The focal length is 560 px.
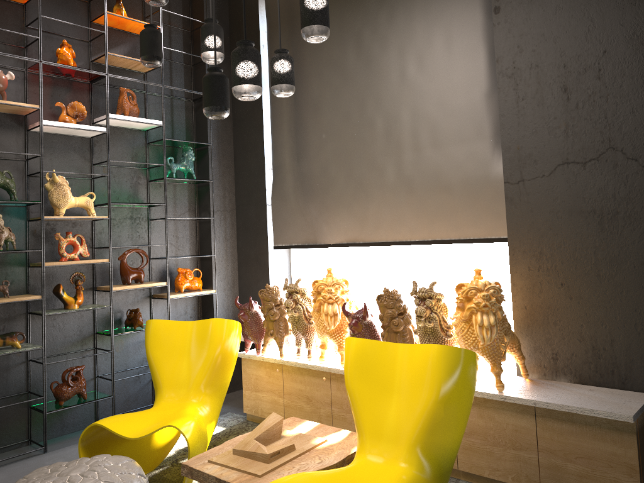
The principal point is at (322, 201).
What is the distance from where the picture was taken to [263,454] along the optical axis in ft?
8.76

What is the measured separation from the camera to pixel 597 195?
299cm

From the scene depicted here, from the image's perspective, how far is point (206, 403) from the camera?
11.5 feet

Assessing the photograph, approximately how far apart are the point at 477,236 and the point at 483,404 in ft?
3.66

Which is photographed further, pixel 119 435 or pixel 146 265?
pixel 146 265

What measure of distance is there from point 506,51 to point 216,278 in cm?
308

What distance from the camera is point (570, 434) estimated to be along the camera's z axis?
2.68m

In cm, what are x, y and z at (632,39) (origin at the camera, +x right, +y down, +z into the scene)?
(161, -84, 289)

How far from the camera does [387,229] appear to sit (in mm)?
4157

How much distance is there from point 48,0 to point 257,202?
234 cm

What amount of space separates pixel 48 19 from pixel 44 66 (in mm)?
465

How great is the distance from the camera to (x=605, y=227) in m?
2.96

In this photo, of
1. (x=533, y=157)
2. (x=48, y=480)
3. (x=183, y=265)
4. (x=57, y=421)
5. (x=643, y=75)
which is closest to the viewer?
(x=48, y=480)

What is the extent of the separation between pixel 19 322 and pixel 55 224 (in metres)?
0.75

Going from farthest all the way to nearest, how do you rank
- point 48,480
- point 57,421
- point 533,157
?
1. point 57,421
2. point 533,157
3. point 48,480

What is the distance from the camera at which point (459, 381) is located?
240 centimetres

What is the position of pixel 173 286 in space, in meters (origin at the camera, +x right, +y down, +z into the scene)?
(-1.33, 0.76, 4.96)

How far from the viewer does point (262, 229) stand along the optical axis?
5.07m

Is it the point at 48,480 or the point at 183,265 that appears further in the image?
the point at 183,265

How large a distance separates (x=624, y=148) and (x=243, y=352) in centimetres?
296

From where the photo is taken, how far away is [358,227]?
4.34 meters

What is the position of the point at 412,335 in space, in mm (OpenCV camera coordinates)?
(549, 811, 3360)

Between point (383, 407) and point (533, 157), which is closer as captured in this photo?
point (383, 407)
